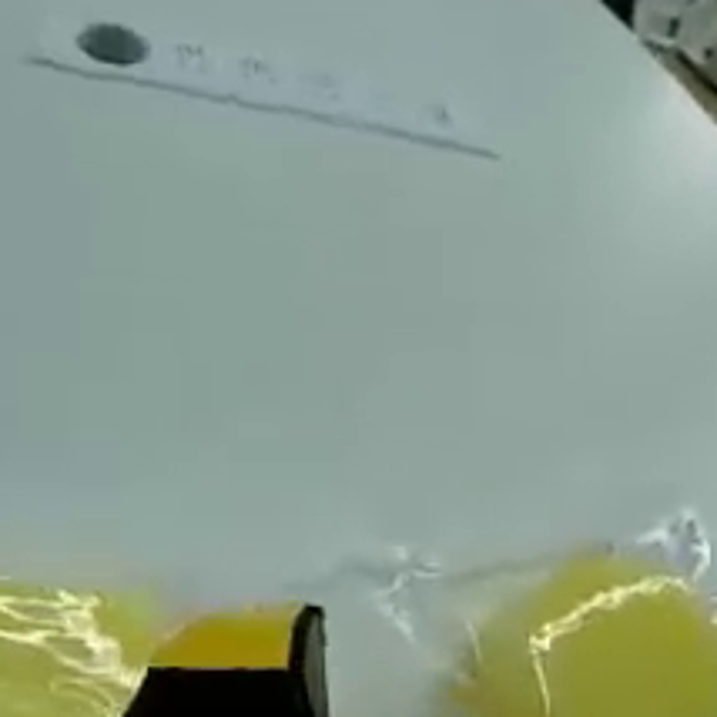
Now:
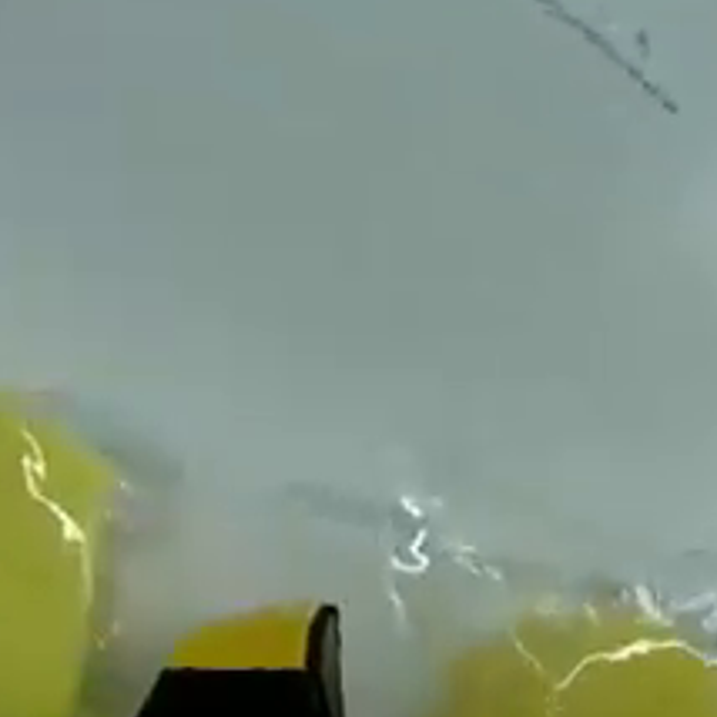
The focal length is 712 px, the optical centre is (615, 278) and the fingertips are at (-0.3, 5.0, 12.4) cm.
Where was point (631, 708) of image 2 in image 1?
[618, 646]
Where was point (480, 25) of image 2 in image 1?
[298, 172]
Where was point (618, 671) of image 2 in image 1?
[597, 617]
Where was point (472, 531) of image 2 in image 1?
[445, 552]
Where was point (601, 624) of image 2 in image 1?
[569, 579]
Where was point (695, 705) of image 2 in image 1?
[679, 626]
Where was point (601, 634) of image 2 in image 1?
[572, 588]
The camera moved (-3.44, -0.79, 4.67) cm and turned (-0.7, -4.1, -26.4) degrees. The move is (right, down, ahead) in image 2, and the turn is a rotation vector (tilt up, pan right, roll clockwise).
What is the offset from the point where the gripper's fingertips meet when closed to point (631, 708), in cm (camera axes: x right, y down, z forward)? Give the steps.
Match in image 1: (618, 646)
Lens distortion: too large to triangulate
Depth ≈ 14.0 cm
Right of the camera ≈ 0.4 cm
Down from the camera ≈ 9.7 cm
From the fingertips = (right, down, depth) - fingertips = (0.4, 9.7, 14.0) - (-0.3, 5.0, 12.4) = (0.7, 4.7, 1.6) cm
Is that point where the fingertips would close? no
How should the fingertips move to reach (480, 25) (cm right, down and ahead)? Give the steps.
Match in image 1: (298, 172)
Lens distortion: too large to triangulate
Depth ≈ 26.7 cm
Right of the camera ≈ -5.4 cm
Down from the camera ≈ -10.1 cm
From the fingertips = (right, down, depth) - fingertips = (-5.4, -10.1, 26.7) - (-0.3, 5.0, 12.4) = (-5.1, -15.1, 14.3) cm
Is that point where the fingertips would close? no
